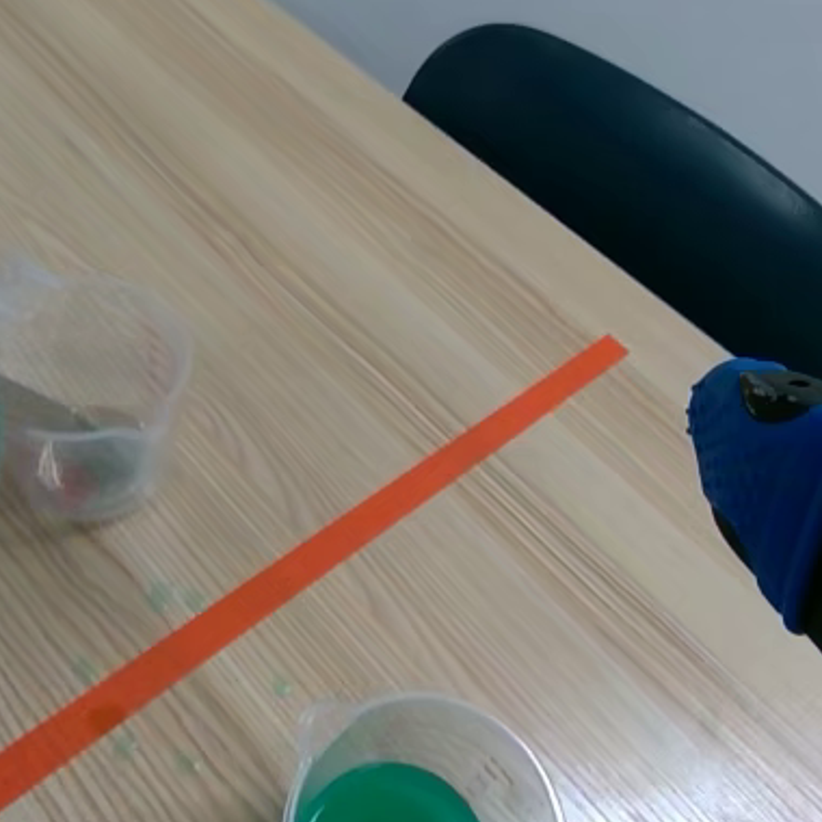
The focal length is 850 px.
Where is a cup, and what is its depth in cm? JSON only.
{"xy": [96, 349], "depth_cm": 46.4}
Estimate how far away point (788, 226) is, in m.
0.591
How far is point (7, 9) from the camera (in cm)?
66.4
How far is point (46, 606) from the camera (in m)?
0.372
